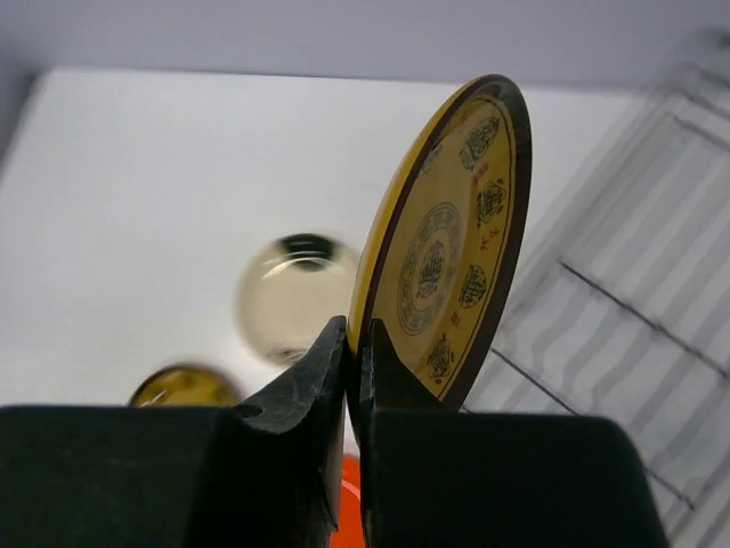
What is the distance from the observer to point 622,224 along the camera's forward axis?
446 millimetres

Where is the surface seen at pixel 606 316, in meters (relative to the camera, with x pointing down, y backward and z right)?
(0.044, -0.426, 0.221)

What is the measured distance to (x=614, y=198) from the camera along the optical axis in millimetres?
455

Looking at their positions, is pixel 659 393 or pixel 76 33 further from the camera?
pixel 76 33

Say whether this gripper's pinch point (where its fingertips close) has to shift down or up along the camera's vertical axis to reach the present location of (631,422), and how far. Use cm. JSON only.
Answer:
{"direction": "down", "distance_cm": 11.8}

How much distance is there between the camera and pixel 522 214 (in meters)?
0.220

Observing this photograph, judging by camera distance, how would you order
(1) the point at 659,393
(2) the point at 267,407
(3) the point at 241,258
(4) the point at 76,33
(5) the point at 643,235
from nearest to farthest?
1. (2) the point at 267,407
2. (1) the point at 659,393
3. (5) the point at 643,235
4. (3) the point at 241,258
5. (4) the point at 76,33

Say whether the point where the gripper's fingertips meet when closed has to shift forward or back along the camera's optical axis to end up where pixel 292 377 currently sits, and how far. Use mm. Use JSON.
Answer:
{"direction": "back", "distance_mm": 56}

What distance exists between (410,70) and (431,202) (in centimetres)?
41.0

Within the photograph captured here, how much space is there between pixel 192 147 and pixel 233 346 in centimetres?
27.7

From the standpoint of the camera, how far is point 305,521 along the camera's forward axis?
0.065 metres

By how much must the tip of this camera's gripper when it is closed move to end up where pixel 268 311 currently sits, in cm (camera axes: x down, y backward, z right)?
(2.6, -35.7, -11.4)

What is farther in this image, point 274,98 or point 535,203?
point 274,98

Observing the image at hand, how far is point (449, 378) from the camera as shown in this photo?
0.214 m

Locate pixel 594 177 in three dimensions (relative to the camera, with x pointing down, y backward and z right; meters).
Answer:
(-0.097, -0.465, 0.230)

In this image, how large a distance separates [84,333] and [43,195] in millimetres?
228

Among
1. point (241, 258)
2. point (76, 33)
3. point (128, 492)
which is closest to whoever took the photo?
point (128, 492)

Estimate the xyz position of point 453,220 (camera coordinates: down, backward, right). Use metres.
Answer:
(-0.022, -0.194, 0.034)

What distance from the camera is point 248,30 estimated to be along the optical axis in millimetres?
512

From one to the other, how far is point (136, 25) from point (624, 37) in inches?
21.69

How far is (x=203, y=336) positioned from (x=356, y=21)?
38.8 centimetres

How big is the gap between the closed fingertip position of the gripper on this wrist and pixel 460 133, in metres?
0.085

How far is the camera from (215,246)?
0.548 meters

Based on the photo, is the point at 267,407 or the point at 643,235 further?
the point at 643,235

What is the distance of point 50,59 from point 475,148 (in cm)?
74.9

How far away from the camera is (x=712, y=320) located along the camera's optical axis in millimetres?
406

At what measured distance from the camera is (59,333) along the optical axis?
22.21 inches
